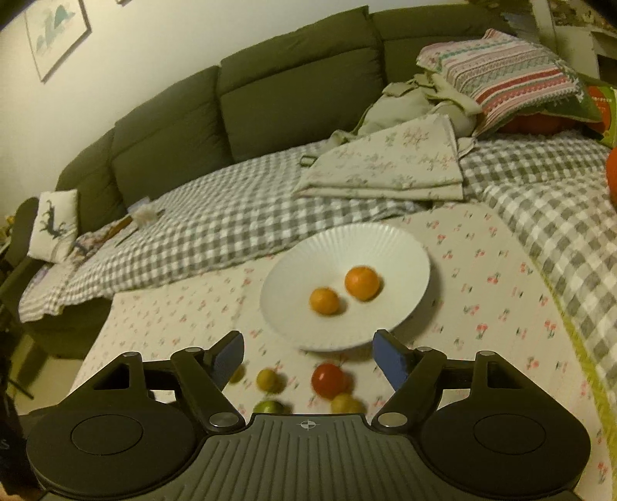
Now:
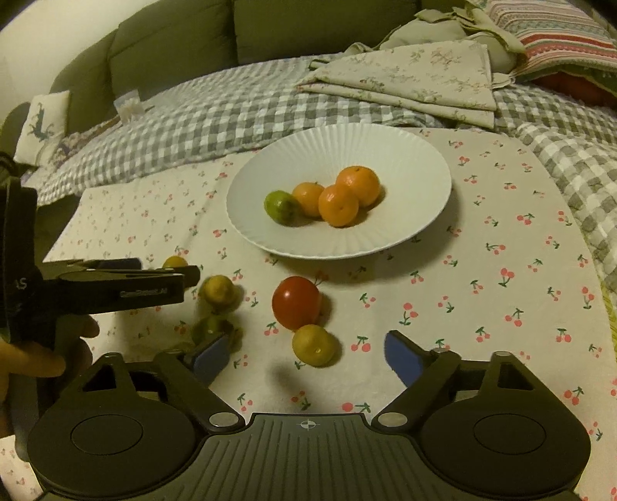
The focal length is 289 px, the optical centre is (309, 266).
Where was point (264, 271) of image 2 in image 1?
[299, 360]
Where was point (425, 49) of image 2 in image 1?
[397, 131]
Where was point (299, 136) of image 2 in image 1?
[307, 244]
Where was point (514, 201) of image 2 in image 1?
[484, 265]
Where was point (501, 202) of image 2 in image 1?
[474, 269]
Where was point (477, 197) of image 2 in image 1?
[454, 270]
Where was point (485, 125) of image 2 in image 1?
[456, 198]
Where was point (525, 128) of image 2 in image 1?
[489, 191]
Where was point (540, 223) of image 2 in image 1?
[506, 279]
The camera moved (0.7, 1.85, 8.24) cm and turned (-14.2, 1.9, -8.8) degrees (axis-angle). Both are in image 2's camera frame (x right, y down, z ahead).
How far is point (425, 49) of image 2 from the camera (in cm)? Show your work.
In image 1: (397, 131)
Lens distortion: too large to triangulate
Depth by eye: about 37.6 cm
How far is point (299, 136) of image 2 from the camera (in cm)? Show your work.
In image 1: (307, 244)
Lens distortion: too large to triangulate
Depth by eye: about 32.1 cm
